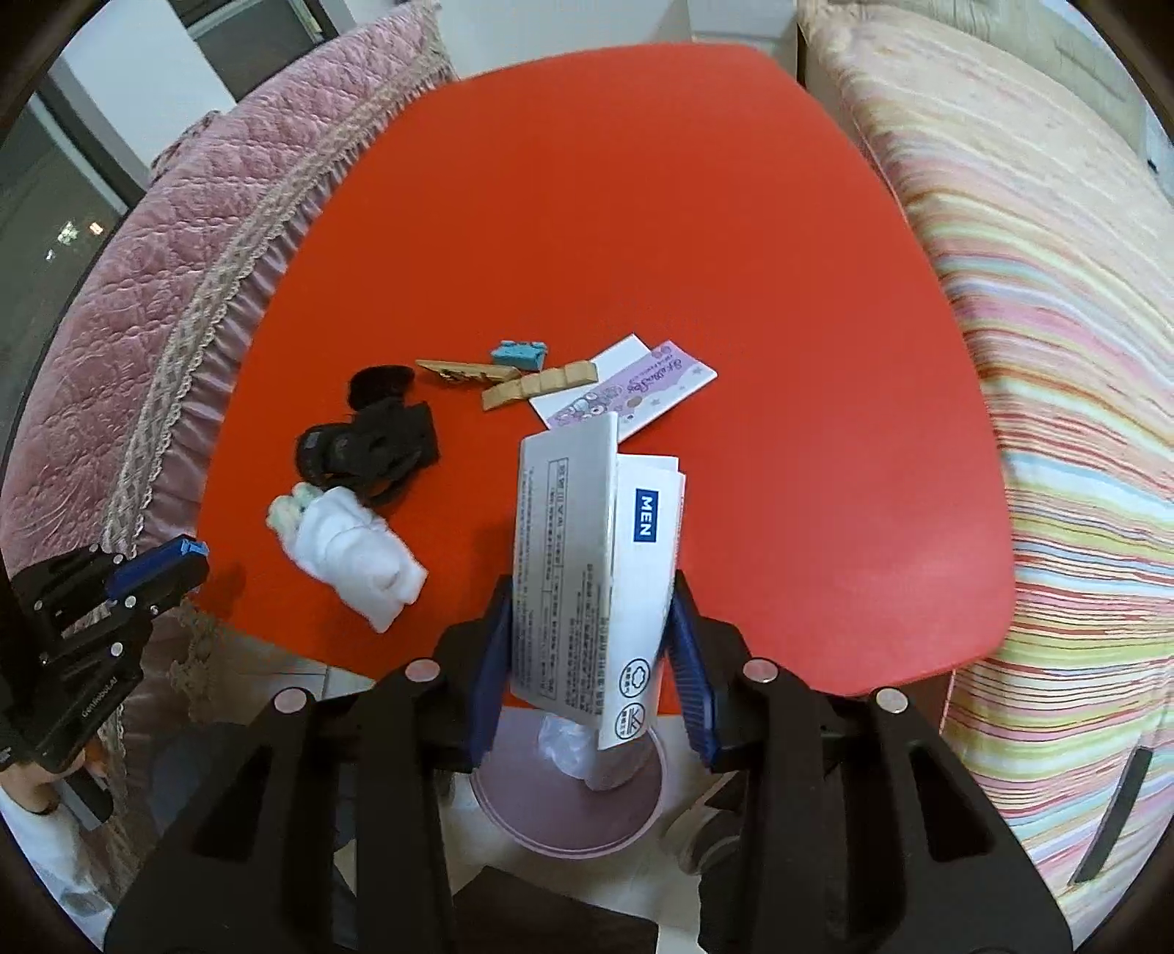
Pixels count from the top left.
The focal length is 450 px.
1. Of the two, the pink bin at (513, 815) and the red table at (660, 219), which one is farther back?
The pink bin is further away.
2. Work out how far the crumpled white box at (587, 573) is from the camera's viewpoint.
About 0.089 m.
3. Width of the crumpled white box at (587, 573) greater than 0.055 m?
No.
